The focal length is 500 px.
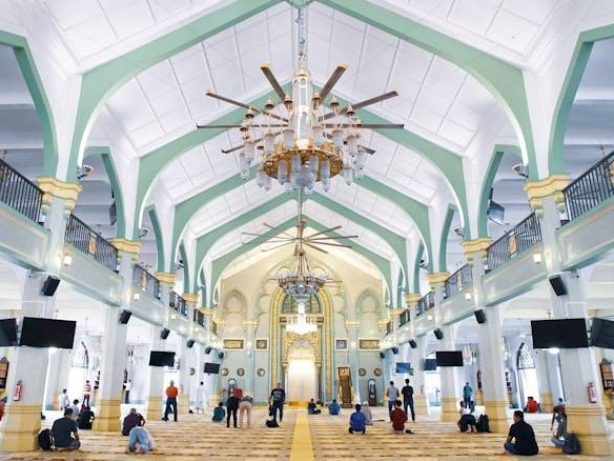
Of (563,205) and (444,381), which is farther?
(444,381)

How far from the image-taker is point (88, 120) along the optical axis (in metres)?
8.30

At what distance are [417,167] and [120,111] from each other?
24.9 feet

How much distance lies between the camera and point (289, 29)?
1003 cm

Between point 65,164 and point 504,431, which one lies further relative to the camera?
point 504,431

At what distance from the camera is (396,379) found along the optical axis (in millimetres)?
22028

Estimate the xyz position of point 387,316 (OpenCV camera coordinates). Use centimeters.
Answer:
(372, 397, 2303)

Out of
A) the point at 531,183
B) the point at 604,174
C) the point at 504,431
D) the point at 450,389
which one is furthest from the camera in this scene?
the point at 450,389

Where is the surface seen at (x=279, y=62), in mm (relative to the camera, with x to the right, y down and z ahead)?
(-620, -3728, 11025)

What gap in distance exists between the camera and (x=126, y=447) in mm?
6927

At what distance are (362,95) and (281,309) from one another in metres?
14.7

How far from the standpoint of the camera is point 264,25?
31.8 ft

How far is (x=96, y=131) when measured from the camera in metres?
9.88

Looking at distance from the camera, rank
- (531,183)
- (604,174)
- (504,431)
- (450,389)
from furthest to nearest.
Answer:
(450,389) → (504,431) → (531,183) → (604,174)

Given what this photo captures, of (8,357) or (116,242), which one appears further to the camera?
(8,357)

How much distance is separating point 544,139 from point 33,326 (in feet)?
27.0

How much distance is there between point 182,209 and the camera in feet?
48.5

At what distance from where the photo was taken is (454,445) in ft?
25.0

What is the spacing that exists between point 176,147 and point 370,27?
5200mm

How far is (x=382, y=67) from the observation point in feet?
33.7

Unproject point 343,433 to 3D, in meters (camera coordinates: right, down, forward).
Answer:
(0.72, 4.02, 9.86)

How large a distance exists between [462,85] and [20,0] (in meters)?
7.48

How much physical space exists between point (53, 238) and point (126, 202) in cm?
355
